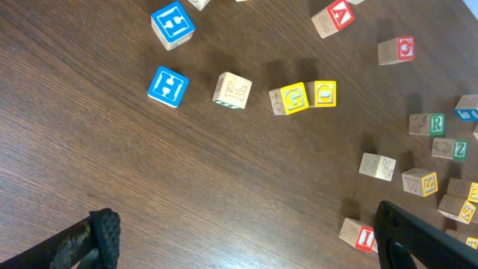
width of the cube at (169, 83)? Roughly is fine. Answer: 30 millimeters
